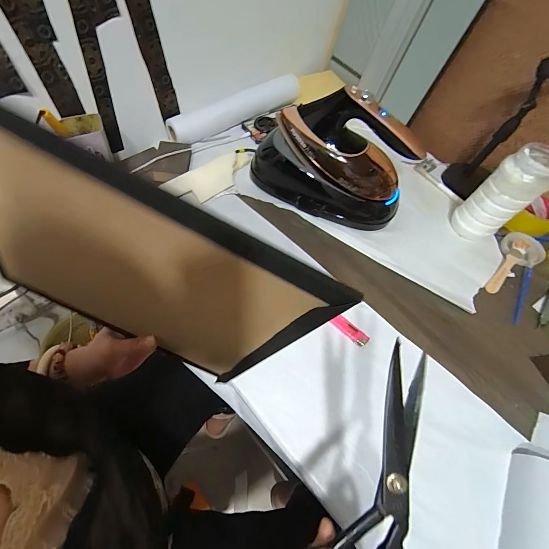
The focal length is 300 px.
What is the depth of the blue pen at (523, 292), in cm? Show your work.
Opposite edges: (529, 266), (515, 324)
Real size across the line of sight ~ 10.5 cm
Size in the image = sqrt((529 - 515)**2 + (324 - 266)**2) = 60 px
Distance from the camera = focal length * real size / size in the image = 300 * 10.5 / 60 = 52.5 cm
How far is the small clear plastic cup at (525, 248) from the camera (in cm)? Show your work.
Opposite edges: (500, 250), (545, 250)
Real size across the line of sight ~ 8.6 cm
Size in the image = 545 - 500 = 45 px
Distance from the camera = focal length * real size / size in the image = 300 * 8.6 / 45 = 57.3 cm
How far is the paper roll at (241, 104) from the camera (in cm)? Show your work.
Opposite edges: (169, 136), (299, 87)
Real size across the line of sight ~ 33.3 cm
Size in the image = sqrt((299 - 169)**2 + (136 - 87)**2) = 139 px
Distance from the camera = focal length * real size / size in the image = 300 * 33.3 / 139 = 71.9 cm
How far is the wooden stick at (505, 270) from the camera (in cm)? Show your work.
Opposite edges: (522, 243), (490, 294)
Real size across the line of sight ~ 11.1 cm
Size in the image = sqrt((522 - 490)**2 + (294 - 243)**2) = 60 px
Distance from the camera = focal length * real size / size in the image = 300 * 11.1 / 60 = 55.5 cm
